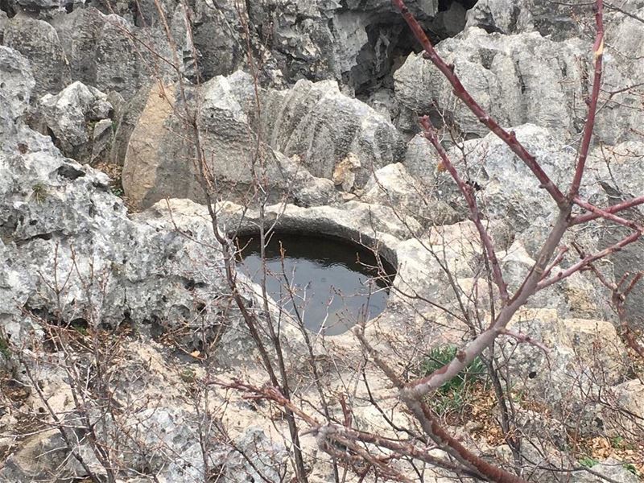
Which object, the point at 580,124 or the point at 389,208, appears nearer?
the point at 389,208

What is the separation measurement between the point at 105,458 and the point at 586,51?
15408 mm

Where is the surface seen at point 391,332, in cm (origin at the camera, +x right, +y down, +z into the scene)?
(85, 112, 762)

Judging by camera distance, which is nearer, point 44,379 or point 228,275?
point 228,275

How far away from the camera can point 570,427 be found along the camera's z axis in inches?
220

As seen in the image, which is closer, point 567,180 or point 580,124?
point 567,180

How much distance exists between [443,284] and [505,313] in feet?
23.0

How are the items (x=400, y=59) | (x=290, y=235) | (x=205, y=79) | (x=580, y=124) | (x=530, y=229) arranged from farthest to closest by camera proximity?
(x=400, y=59)
(x=205, y=79)
(x=580, y=124)
(x=290, y=235)
(x=530, y=229)

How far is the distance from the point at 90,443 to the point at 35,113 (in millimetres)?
9377

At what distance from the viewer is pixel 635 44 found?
52.3 feet

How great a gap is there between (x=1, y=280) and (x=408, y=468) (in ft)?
13.1

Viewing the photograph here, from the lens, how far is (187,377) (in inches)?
244

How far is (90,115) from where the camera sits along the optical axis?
12.3 meters

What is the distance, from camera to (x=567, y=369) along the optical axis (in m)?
6.31

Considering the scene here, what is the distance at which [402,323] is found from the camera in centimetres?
784

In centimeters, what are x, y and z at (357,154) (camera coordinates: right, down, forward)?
(72, -173, 1245)

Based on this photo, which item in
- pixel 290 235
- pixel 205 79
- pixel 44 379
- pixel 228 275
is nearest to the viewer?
pixel 228 275

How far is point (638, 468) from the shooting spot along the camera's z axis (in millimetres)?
5797

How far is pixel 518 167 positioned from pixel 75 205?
7020mm

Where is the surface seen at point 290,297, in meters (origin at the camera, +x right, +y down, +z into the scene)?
(-0.20, 0.36, 3.99)

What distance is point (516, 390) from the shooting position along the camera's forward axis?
668 cm

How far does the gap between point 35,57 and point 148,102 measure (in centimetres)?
420

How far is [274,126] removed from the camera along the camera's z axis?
13.2 m
